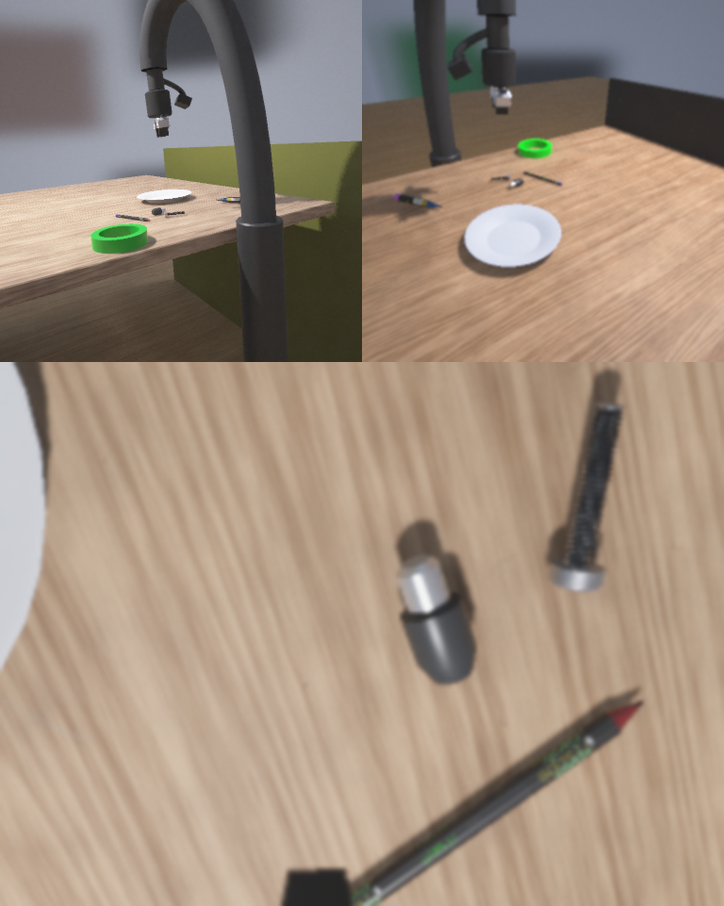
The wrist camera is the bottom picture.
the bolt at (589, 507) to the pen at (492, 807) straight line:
0.095 m
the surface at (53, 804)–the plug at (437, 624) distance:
0.130 m
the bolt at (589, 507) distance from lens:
0.279 m
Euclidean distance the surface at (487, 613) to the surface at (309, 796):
0.078 m
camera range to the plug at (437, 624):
0.275 m
